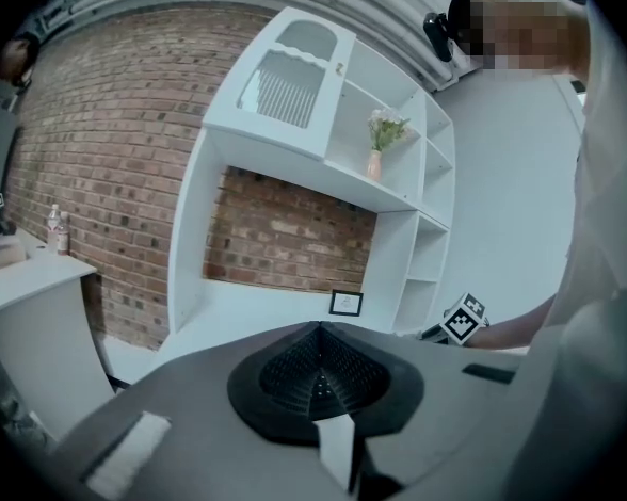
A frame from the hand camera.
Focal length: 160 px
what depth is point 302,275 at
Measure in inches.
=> 29.3 in
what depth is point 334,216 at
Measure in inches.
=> 29.7 in
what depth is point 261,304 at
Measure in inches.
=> 24.1 in
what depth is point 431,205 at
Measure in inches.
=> 28.4 in
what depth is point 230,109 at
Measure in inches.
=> 10.6 in
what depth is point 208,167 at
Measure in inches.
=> 14.5 in
